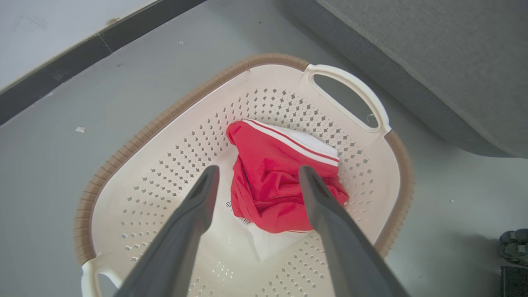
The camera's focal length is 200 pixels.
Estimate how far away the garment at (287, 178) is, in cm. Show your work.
Actual size ~ 13.1 cm
Edges: (285, 128), (291, 231)
Size in pixels = sqrt((291 - 285)**2 + (231 - 128)**2) = 103 px
Depth = focal length * actual size / size in pixels = 200 * 13.1 / 103 = 25.4 cm
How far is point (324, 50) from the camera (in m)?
0.437
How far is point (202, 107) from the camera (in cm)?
21.2
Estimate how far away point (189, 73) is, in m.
0.379
